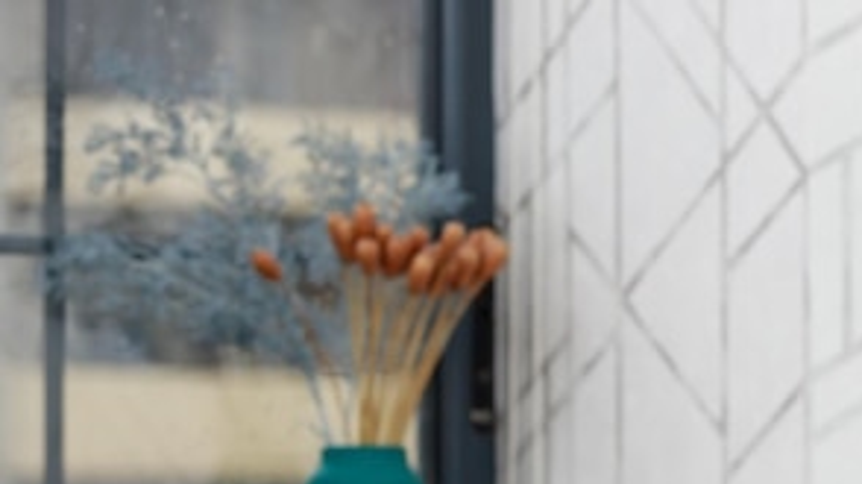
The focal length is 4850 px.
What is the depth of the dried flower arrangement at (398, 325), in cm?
392.1
